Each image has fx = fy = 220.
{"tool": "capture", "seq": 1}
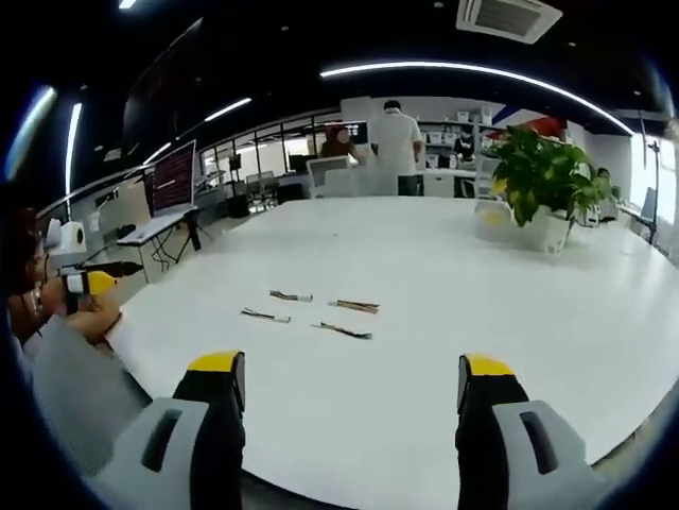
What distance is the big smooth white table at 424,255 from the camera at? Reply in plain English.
I'd estimate 1.6 feet.
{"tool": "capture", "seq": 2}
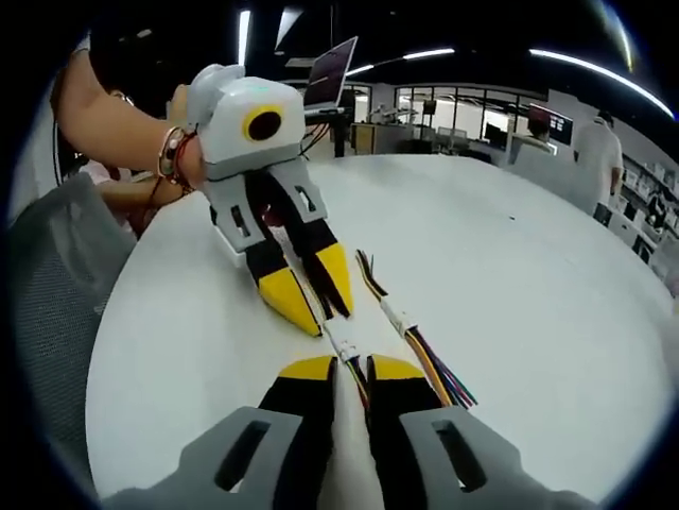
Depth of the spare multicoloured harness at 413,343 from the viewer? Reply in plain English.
0.4 feet or so.
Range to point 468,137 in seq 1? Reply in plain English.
Depth: 11.0 feet.
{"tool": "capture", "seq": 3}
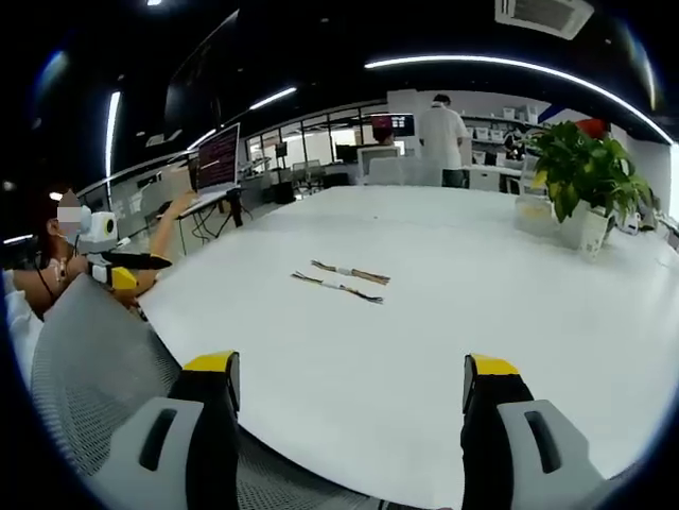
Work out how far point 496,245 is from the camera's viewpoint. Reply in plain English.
1.4 feet.
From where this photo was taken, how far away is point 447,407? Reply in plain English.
About 0.5 feet from the camera.
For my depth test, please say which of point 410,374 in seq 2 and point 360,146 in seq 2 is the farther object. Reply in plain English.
It would be point 360,146 in seq 2.
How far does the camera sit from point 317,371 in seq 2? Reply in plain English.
Somewhere near 0.3 feet.
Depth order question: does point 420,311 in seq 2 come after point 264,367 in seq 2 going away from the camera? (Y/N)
Y
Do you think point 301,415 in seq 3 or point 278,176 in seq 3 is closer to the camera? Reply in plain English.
Point 301,415 in seq 3 is closer to the camera.
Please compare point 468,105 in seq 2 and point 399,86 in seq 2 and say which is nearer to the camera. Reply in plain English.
It looks like point 468,105 in seq 2 is nearer.
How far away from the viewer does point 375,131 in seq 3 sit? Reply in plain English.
It's about 9.3 feet away.
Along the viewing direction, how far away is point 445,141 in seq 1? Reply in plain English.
Roughly 14.2 feet.
